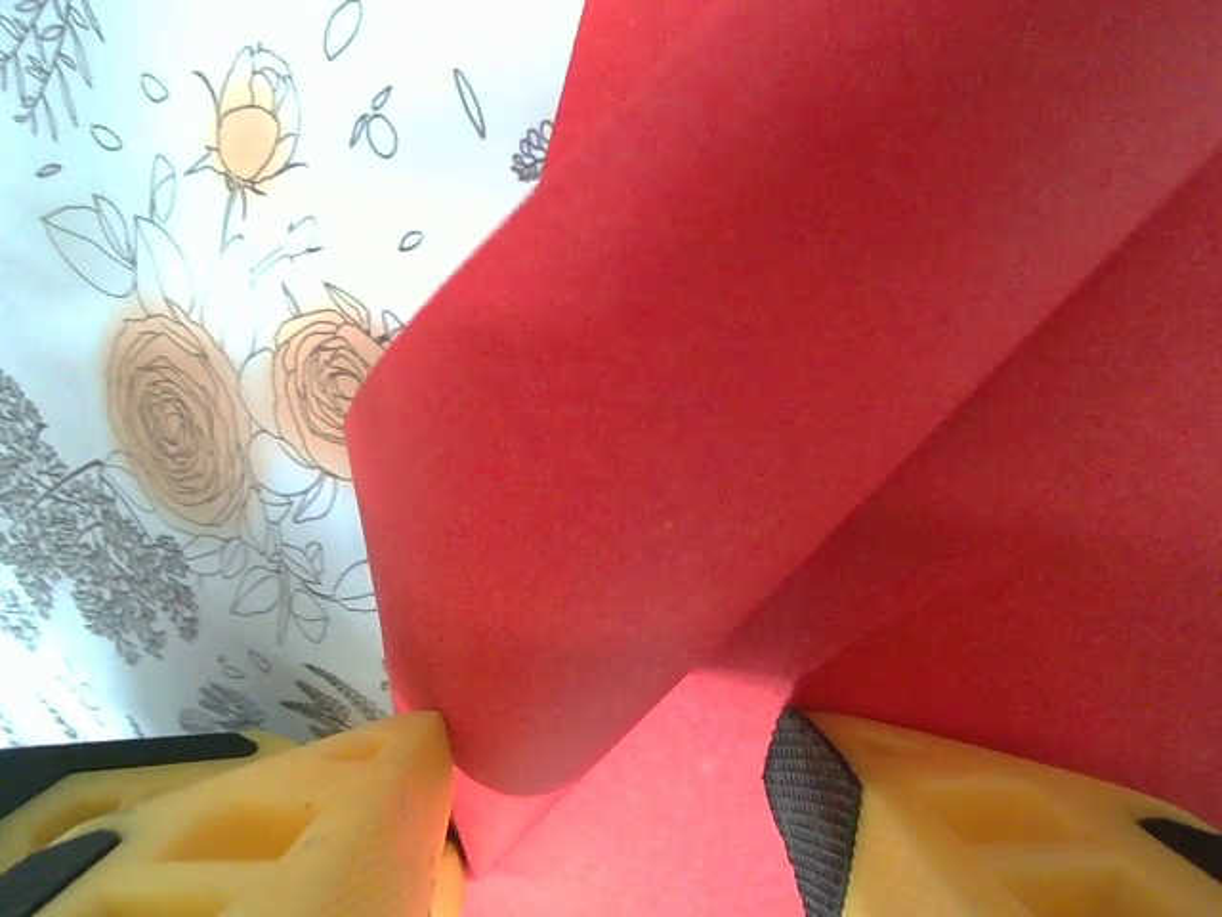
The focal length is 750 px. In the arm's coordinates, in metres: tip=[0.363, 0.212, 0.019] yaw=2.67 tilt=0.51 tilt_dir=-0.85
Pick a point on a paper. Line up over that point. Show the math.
Paper: pixel (243, 190)
Going straight down, the gripper lands at: (626, 742)
Error right in the picture: about -0.065 m
Error up in the picture: about 0.070 m
Picture right, in the arm's axes = (cos(yaw), sin(yaw)) = (cos(2.67), sin(2.67)) = (-0.891, 0.454)
Picture up, in the arm's axes = (-sin(yaw), cos(yaw)) = (-0.454, -0.891)
Move = error right * picture right + error up * picture up = -0.065 * (-0.891, 0.454) + 0.070 * (-0.454, -0.891) = (0.026, -0.092) m
New position = tip + move = (0.363, 0.212) + (0.026, -0.092) = (0.389, 0.120) m
Length of the move = sqrt(0.026^2 + (-0.092)^2) = 0.096 m
Lined up to begin with (within 0.02 m)? 0.096 >= 0.02, so no
